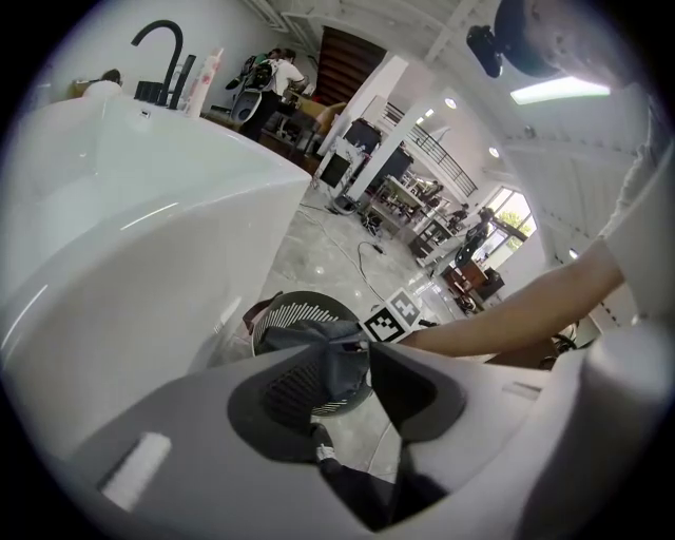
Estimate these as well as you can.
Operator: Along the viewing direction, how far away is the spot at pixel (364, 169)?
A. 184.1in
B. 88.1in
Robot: B
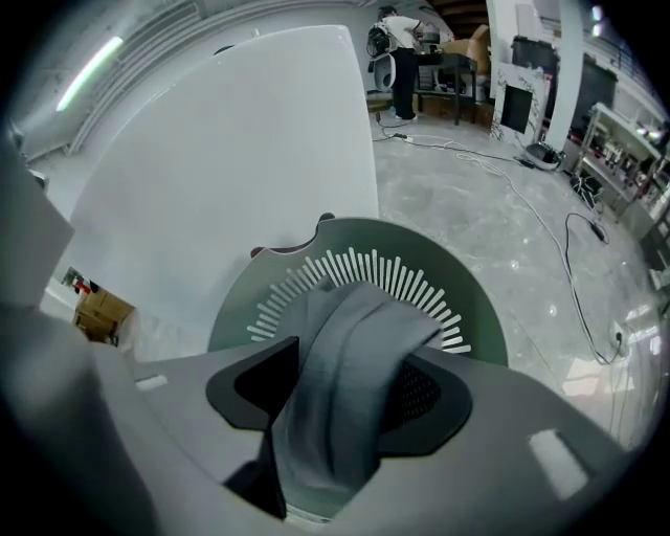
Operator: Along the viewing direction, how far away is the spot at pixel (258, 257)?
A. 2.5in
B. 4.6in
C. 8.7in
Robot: C
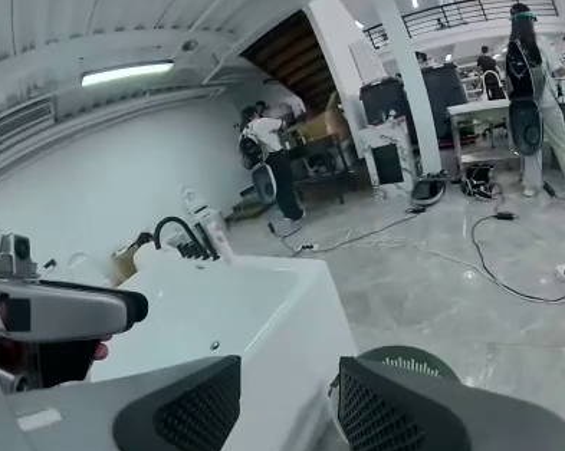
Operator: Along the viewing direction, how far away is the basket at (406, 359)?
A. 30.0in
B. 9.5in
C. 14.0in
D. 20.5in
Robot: D
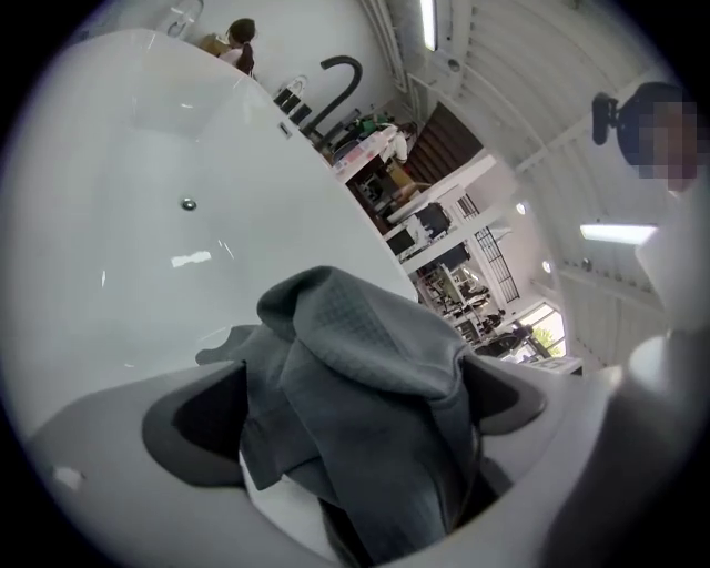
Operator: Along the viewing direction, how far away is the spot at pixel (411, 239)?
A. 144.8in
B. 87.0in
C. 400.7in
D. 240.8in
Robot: B
